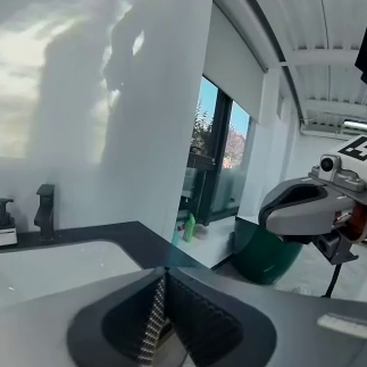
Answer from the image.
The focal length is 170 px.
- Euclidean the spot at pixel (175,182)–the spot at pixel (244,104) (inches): 55.7
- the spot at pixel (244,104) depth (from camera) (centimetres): 178.5
